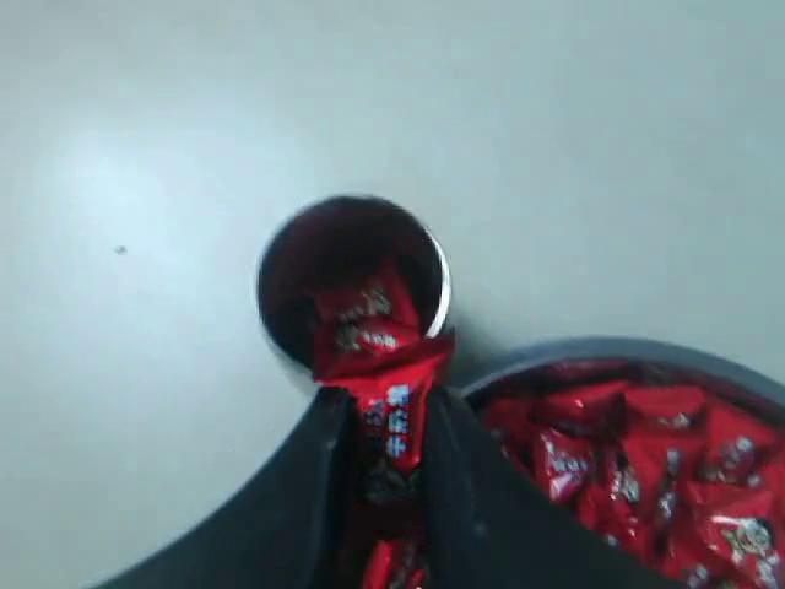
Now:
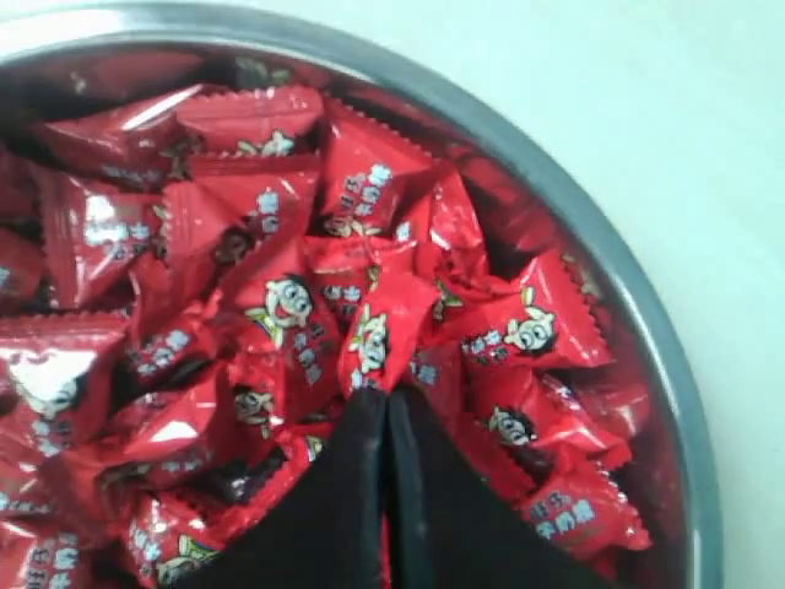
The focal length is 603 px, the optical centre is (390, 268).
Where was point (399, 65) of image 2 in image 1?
[760, 380]
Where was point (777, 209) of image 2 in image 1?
out of view
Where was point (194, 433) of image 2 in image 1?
out of view
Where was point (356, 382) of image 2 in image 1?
moved
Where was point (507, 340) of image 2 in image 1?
out of view
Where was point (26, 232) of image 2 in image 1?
[524, 462]
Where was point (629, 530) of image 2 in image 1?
out of view
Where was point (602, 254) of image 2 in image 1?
out of view
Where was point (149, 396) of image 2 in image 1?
hidden
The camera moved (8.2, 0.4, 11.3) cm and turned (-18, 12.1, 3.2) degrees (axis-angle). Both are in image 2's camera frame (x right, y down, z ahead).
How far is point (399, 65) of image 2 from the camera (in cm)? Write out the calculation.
Match in image 1: (760, 380)
Lens distortion: small
Corrected for the turn = (760, 380) rotated by (18, -12.1, -3.2) degrees = (601, 171)
Shift in x = 601 - 399 = 202 px
Pixels from centre = 601 - 390 = 211 px
Depth = (focal length × move right - pixels from centre × move ahead) / shift = (603 × 8.2 - 211 × 11.3) / 202 = (4944.6 - 2384.3) / 202 = 2560.3 / 202 = 12.7 cm
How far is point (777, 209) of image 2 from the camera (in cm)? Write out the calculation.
Match in image 1: out of view, so can't triangulate
Depth ≈ 18.4 cm
